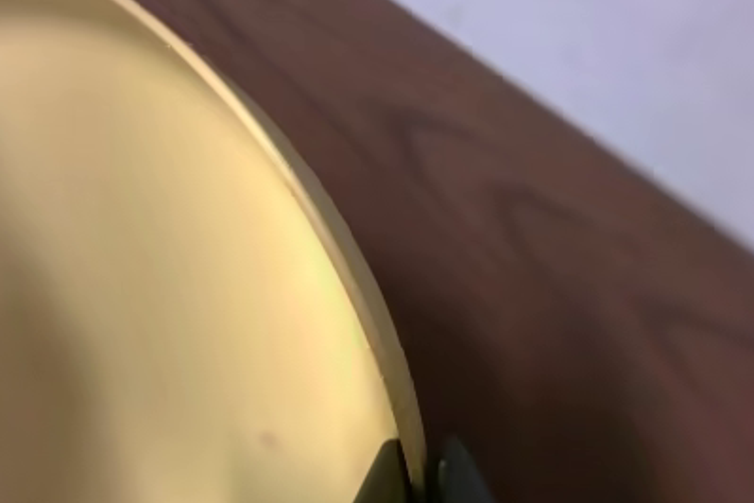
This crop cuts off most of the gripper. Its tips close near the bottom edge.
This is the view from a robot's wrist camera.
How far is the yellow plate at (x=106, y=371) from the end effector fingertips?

73 millimeters.

